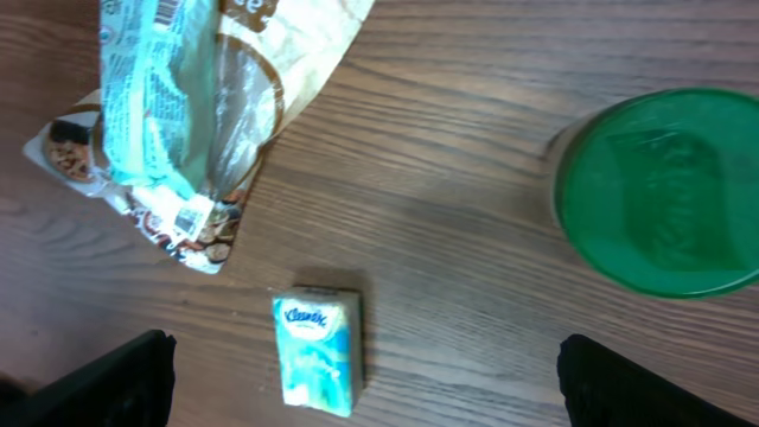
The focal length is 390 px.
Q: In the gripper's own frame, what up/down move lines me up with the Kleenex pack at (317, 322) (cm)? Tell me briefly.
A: The gripper should go 8.6 cm down.
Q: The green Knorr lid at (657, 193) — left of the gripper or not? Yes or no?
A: No
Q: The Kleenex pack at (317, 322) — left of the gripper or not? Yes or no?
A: Yes
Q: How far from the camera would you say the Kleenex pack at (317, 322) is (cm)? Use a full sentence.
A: Relative to the camera, the Kleenex pack at (317, 322) sits at a depth of 23.2 cm.
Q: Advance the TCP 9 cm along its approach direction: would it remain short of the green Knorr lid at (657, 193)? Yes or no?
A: No
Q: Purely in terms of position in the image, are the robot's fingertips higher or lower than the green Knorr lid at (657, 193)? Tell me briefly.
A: In the image, the robot's fingertips appear lower than the green Knorr lid at (657, 193).
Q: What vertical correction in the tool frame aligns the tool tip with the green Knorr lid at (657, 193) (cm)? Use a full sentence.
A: In the end effector frame, the vertical misalignment between the approach axis and the green Knorr lid at (657, 193) is 2.7 cm up.
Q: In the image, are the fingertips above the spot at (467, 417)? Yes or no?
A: Yes.
